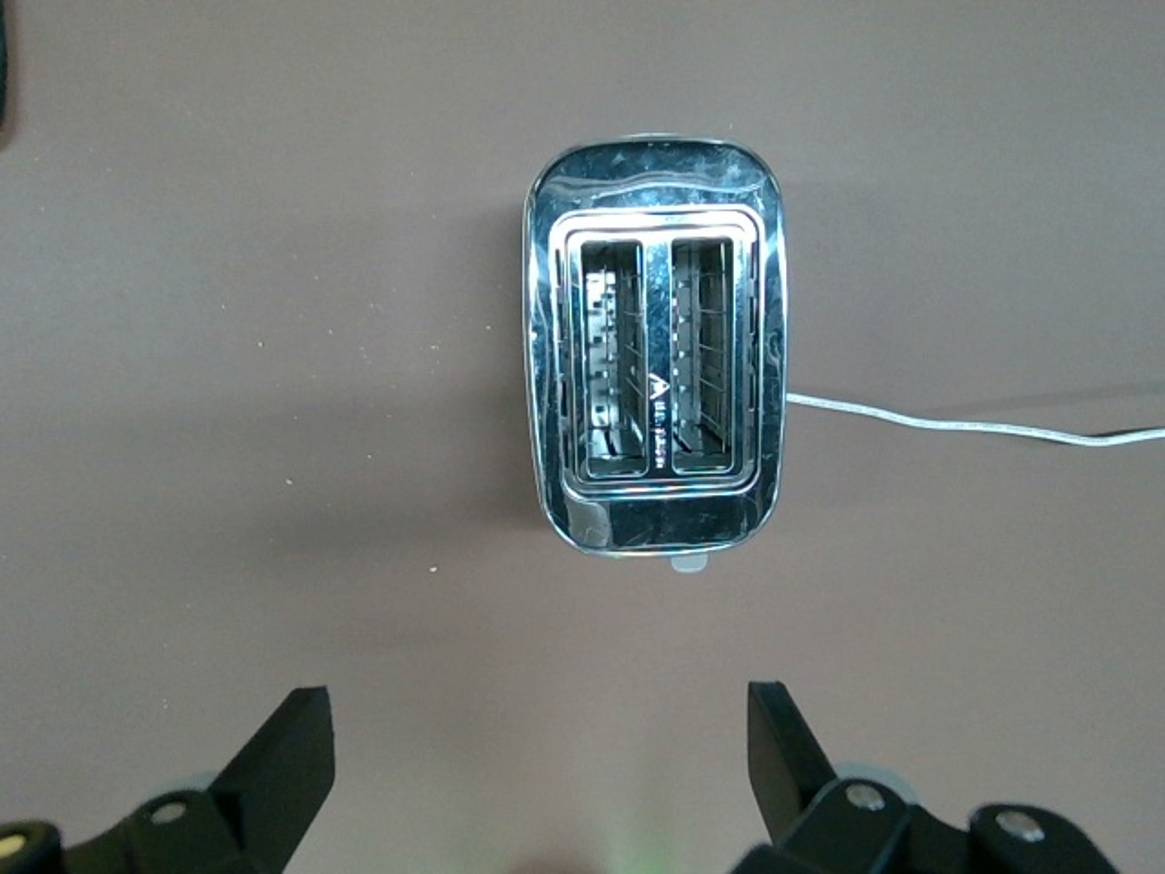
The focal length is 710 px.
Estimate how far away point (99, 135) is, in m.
0.550
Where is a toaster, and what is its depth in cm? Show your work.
Pixel: (659, 348)
Edge pixels: (651, 137), (659, 554)
Size in the image = sqrt((659 - 651)^2 + (554 - 137)^2) = 417 px
Actual size ≈ 24.4 cm
Depth = focal length * actual size / size in the image = 710 * 24.4 / 417 = 41.5 cm
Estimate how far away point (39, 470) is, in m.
0.598
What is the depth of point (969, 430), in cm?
61.2
